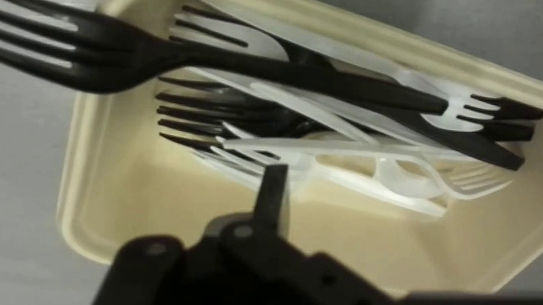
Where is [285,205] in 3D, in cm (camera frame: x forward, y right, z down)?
(14.3, 0.4, 1.5)

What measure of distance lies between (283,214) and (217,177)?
0.11 metres

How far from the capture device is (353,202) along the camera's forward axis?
255 millimetres

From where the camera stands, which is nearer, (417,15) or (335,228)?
(417,15)

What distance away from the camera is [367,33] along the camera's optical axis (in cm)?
13.9

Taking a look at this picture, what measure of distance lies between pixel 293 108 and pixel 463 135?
69 mm

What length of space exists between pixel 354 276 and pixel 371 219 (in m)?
0.17

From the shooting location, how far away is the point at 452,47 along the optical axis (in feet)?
0.69

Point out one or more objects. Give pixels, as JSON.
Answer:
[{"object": "white fork", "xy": [363, 61]}, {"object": "tray", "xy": [125, 190]}]

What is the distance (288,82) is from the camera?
169 millimetres

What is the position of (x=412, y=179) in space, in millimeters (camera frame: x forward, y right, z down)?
(240, 69, 13)

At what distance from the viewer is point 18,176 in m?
0.27

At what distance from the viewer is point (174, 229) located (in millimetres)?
223

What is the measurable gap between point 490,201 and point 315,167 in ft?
0.28

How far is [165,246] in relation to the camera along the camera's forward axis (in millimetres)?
113

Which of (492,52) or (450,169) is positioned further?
(450,169)

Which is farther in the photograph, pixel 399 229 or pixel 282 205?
pixel 399 229

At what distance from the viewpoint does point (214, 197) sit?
0.24 metres
